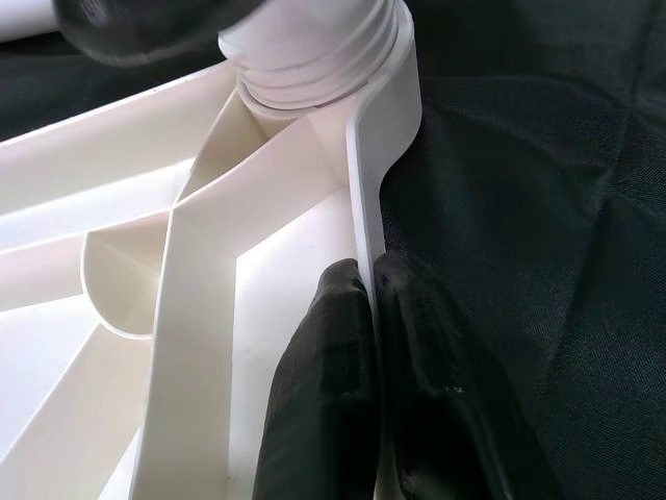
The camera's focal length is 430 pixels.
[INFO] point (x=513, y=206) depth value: 13.3 cm
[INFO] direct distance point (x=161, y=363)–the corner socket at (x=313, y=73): 8.6 cm
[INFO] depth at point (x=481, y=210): 13.6 cm
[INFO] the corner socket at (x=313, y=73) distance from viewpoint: 11.4 cm
